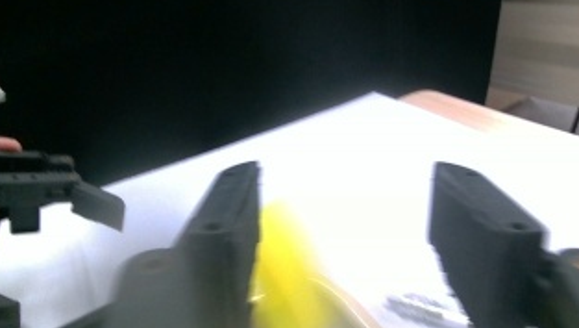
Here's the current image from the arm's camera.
Is the marker at 285,275 located more distant from the camera compared to point 130,100? Answer yes or no.
No
Is point 39,215 located more distant from the camera compared to point 385,176? Answer yes or no.
No
Is point 370,149 located more distant from the camera compared to point 241,91? Answer yes or no.
No
